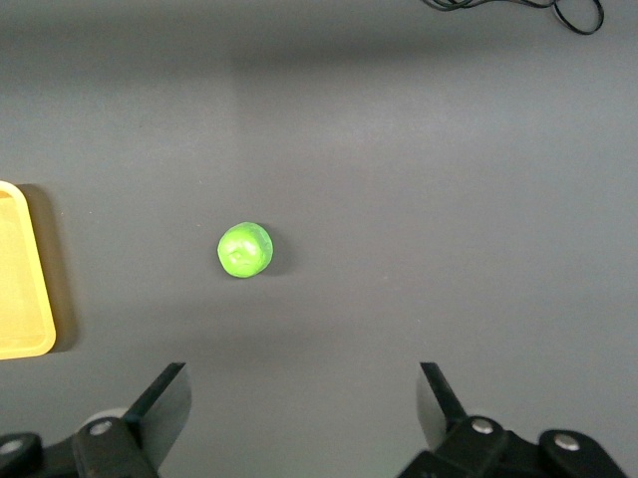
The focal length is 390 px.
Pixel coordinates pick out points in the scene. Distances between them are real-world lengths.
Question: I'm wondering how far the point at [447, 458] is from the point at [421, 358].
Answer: 22.0 inches

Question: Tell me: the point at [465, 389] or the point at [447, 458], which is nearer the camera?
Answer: The point at [447, 458]

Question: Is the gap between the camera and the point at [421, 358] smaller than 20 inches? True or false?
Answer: False

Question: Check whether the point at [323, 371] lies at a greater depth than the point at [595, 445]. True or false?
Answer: True

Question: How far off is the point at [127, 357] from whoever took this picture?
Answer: 24.2 inches

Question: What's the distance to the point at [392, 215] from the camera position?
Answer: 22.7 inches

